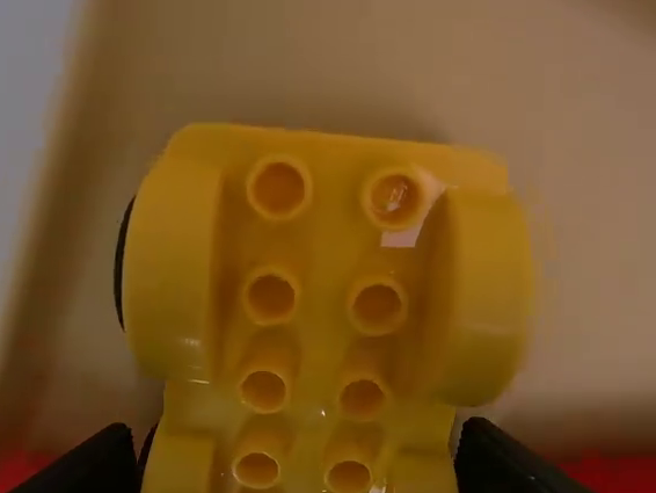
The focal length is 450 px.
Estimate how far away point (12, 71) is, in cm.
8.4
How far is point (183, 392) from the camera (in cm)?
7.4
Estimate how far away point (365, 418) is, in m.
0.07
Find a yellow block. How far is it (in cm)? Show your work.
Location: (322, 289)
Opposite edges: (129, 340), (525, 340)
Size in the image = 525 - 129 = 396 px
Actual size ≈ 5.5 cm
Depth = focal length × actual size / size in the image = 450 × 5.5 / 396 = 6.2 cm
